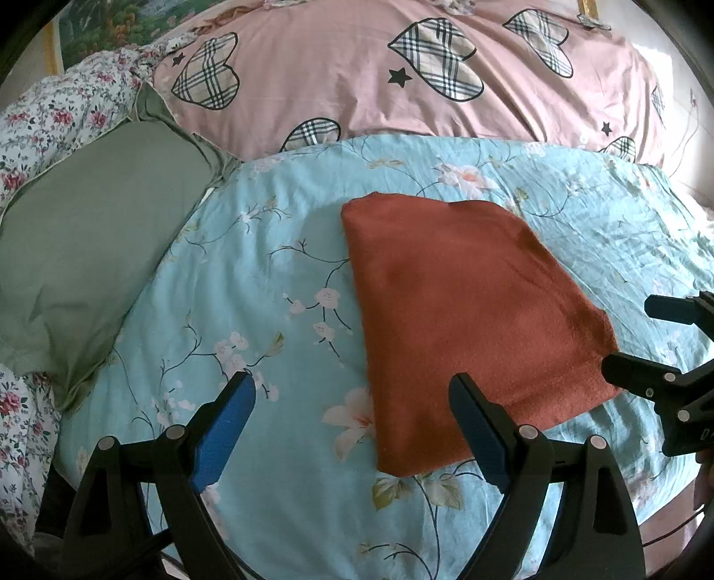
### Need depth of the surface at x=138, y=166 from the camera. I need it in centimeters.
Roughly 34.1 cm.

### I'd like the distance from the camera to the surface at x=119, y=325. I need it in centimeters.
Roughly 31.1 cm.

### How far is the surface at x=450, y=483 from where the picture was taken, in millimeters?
Roughly 161 mm.

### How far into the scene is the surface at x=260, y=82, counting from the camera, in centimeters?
Roughly 41.2 cm.

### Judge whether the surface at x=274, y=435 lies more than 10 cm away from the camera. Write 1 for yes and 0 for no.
1

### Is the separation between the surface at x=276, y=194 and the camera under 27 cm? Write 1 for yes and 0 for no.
0

